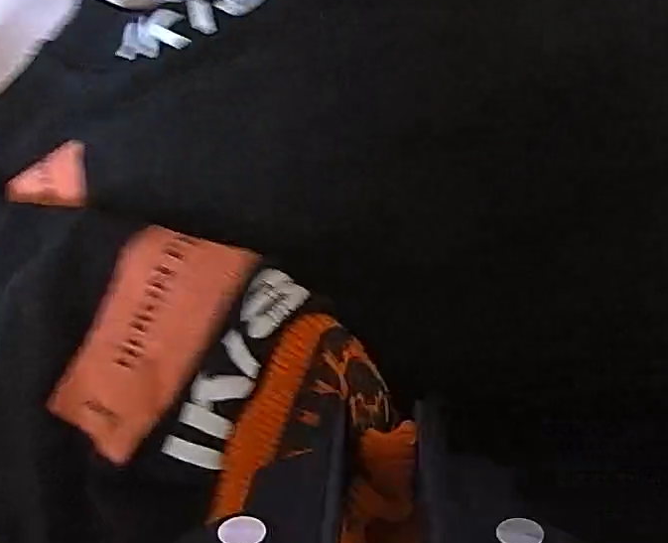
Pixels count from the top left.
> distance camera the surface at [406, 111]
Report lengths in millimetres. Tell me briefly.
It's roughly 173 mm from the lens.
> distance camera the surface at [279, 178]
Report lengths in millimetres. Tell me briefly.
It's roughly 181 mm from the lens.
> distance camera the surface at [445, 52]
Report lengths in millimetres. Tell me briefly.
It's roughly 177 mm from the lens.
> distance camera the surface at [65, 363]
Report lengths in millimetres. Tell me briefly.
It's roughly 173 mm from the lens.
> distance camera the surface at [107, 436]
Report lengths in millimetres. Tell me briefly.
It's roughly 157 mm from the lens.
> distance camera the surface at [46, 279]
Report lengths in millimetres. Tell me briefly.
It's roughly 187 mm from the lens.
